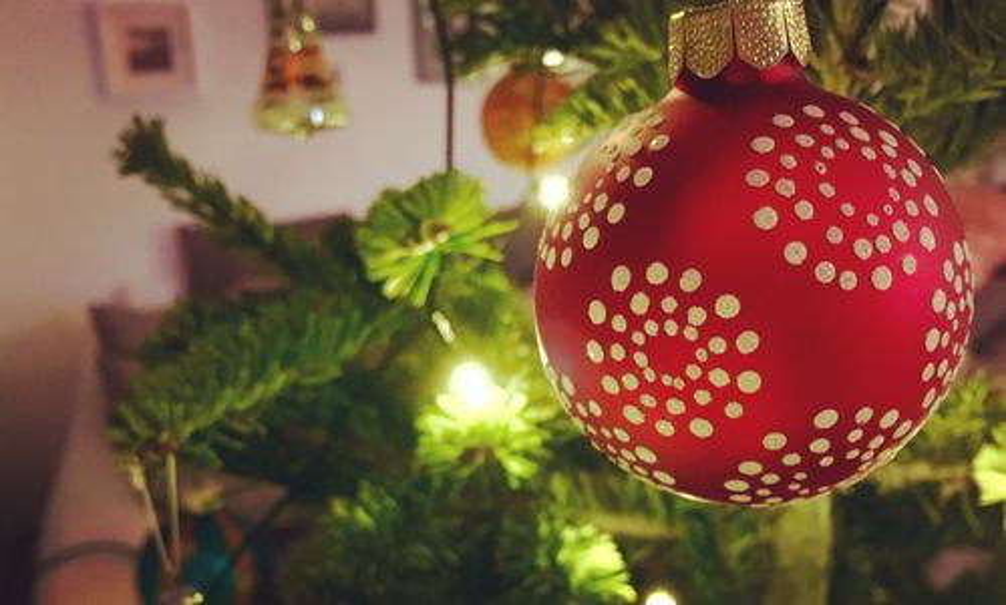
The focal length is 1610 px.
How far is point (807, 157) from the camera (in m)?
0.221
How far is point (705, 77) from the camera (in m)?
0.231
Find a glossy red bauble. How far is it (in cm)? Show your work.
Location: (753, 290)
Edge pixels: (588, 435), (914, 145)
Size in the image = √((914 - 588)² + (435 - 145)²) = 436 px
Actual size ≈ 6.0 cm
Distance = focal length · actual size / size in the image = 1610 · 6.0 / 436 = 22.2 cm
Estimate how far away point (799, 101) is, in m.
0.229
